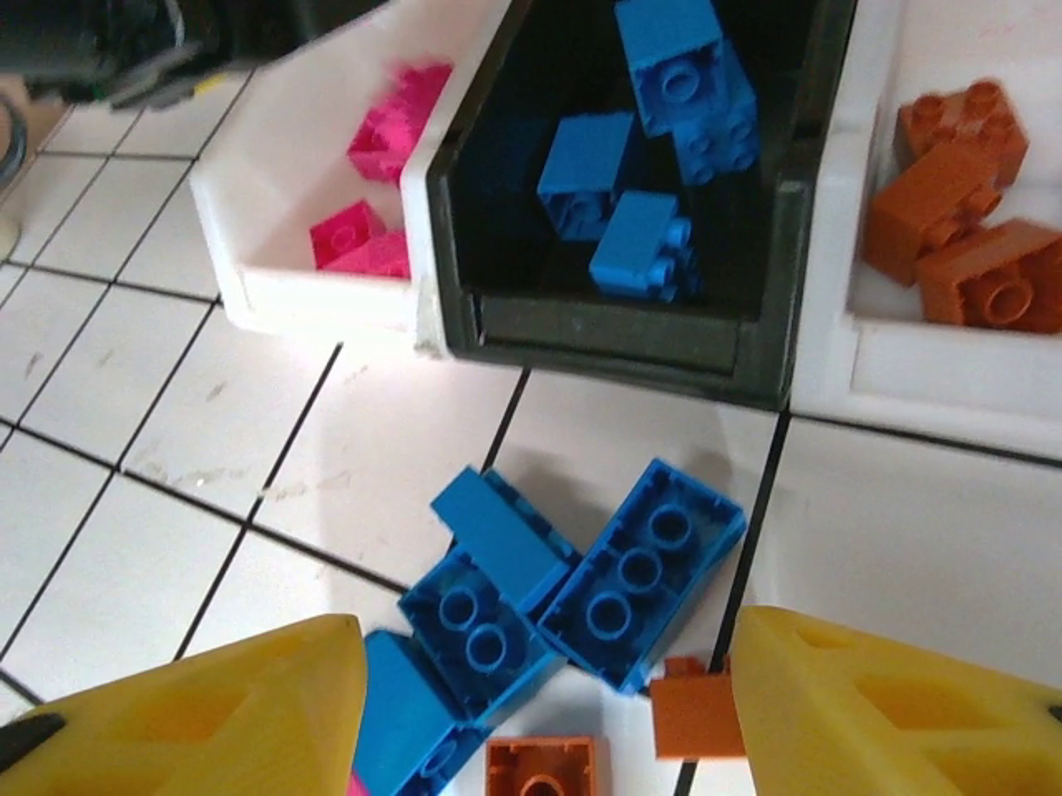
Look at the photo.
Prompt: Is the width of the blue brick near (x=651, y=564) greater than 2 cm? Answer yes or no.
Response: yes

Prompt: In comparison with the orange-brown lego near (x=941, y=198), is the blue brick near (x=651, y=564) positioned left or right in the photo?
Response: left

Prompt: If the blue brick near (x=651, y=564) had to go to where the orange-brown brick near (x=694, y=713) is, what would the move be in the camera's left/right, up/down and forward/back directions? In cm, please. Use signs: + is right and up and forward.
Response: (0.5, -3.0, -3.3)

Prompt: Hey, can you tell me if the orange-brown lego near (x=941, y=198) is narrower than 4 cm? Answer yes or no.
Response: yes

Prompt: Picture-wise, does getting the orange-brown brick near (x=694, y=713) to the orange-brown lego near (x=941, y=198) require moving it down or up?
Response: up

